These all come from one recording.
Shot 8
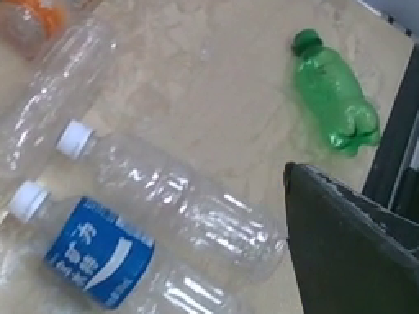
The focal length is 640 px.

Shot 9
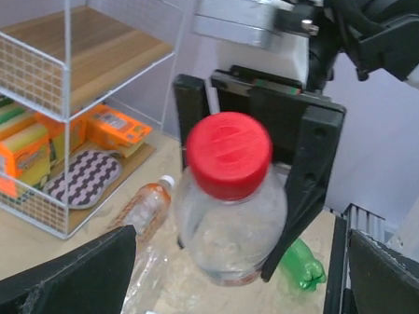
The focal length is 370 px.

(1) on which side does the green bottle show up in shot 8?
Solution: Right.
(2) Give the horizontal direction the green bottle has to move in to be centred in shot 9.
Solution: Left.
